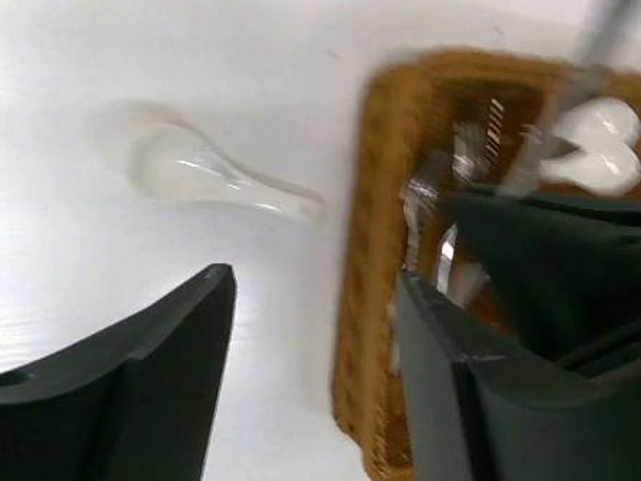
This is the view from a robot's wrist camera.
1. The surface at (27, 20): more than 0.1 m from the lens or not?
yep
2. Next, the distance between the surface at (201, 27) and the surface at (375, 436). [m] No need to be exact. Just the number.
0.27
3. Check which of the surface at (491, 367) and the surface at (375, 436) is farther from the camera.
surface at (375, 436)
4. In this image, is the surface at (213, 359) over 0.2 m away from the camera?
nope
